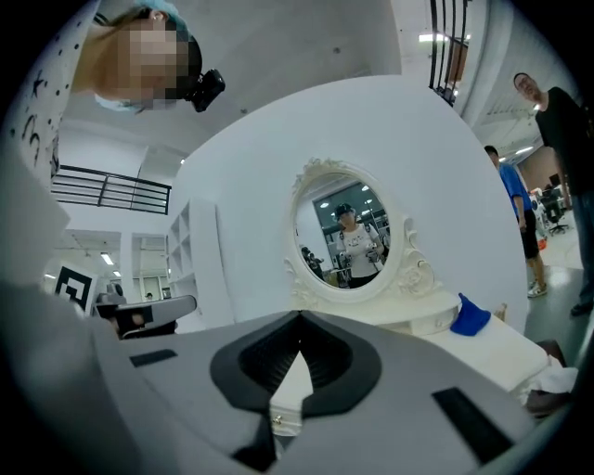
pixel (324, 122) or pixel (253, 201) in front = Pixel (324, 122).
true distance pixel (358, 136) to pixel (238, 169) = 38.2 inches.
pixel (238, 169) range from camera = 42.7 inches.
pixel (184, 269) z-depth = 41.0 inches.
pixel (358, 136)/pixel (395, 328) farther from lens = Pixel (358, 136).
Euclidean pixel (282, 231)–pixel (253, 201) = 13.7 inches.
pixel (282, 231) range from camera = 31.0 inches.
